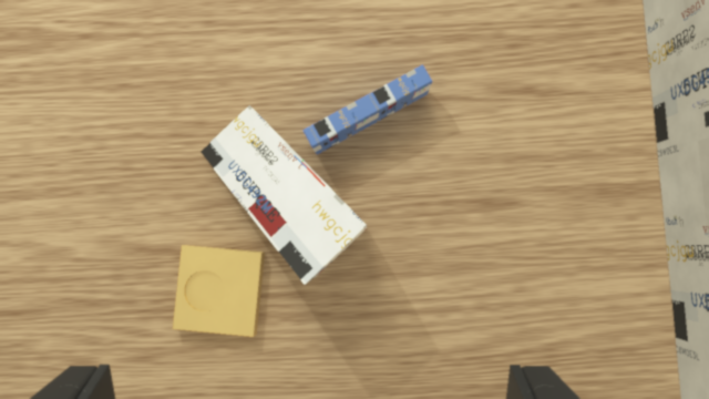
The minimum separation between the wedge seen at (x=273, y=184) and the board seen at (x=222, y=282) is 2cm.
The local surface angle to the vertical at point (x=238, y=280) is 90°.
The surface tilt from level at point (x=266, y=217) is 33°.
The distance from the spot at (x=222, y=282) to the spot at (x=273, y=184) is 9cm.
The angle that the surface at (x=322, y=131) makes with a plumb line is 89°.
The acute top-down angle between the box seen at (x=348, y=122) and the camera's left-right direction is 29°.
